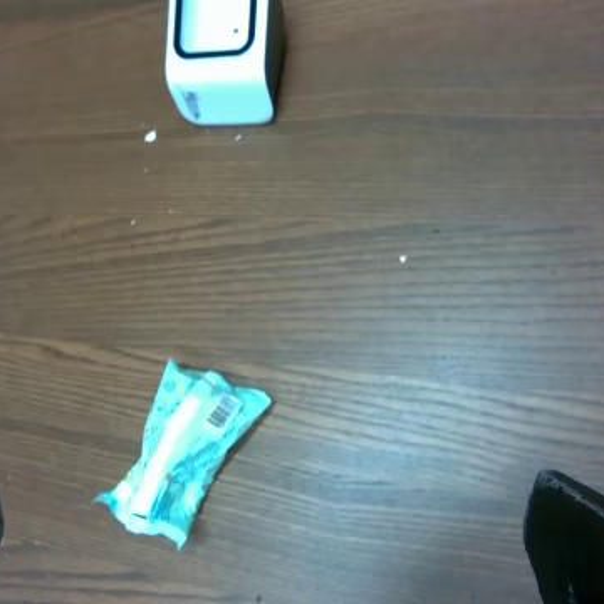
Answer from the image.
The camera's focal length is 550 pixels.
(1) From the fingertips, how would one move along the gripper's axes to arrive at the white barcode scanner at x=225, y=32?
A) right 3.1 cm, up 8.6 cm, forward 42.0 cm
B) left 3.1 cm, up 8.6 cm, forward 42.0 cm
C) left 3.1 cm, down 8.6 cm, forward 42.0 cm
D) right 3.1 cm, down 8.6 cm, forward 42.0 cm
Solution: B)
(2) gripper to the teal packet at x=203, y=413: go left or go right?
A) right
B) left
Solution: B)
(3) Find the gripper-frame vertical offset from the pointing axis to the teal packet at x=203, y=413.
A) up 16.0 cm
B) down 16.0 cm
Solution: B)
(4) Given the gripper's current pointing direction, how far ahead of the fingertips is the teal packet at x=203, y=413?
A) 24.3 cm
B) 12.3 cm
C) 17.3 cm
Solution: A)
